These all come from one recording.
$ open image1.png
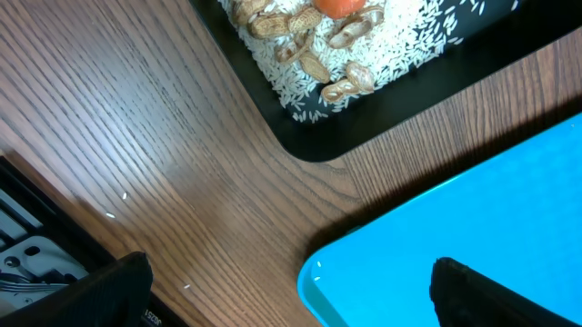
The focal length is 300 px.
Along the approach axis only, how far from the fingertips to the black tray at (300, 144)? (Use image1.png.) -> 4.0 inches
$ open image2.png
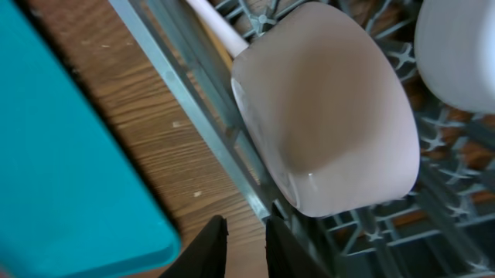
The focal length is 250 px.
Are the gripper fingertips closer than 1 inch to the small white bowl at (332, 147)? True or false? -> false
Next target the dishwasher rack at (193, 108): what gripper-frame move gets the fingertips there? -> 1.2 inches to the left; 1.1 inches up; 2.5 inches forward
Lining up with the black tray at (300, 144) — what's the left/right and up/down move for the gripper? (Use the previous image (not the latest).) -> 0.2 inches to the right; 0.1 inches up
